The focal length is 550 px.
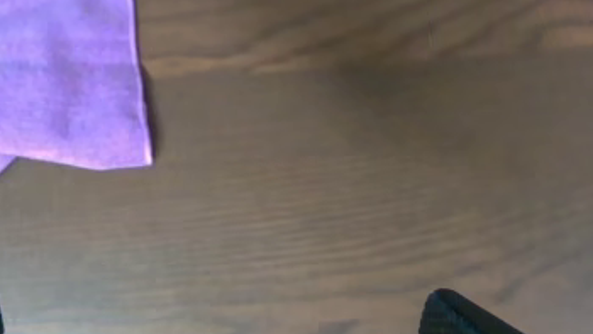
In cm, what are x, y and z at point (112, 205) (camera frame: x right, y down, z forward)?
(-12.6, 2.7, 36.6)

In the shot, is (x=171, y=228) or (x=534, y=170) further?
(x=534, y=170)

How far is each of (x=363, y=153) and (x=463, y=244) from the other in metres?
0.09

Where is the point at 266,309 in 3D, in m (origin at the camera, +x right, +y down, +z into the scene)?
(-0.021, 0.094, 0.373)

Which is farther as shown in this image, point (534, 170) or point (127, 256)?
point (534, 170)

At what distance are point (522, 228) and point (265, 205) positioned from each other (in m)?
0.18

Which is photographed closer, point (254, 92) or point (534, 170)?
point (254, 92)

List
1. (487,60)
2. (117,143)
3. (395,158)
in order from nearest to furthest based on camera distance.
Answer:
(117,143) < (395,158) < (487,60)

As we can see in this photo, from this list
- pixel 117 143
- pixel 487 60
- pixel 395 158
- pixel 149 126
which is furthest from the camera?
pixel 487 60

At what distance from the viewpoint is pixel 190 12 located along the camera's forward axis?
1.318 ft

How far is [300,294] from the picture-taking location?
379 millimetres

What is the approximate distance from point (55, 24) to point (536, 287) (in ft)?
1.25

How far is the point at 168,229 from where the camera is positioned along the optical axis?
37.0 centimetres

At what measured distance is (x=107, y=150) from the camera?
0.35 m

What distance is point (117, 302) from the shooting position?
355mm

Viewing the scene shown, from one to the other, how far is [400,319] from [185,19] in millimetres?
260

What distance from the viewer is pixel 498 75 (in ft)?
1.43

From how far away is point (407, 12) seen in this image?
43.3 cm

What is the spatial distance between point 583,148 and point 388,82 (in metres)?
0.15

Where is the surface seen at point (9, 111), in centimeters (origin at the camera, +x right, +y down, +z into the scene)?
(-18.4, -3.5, 32.7)

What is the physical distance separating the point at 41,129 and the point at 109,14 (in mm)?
105

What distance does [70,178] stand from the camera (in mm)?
363

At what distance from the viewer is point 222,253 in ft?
1.23
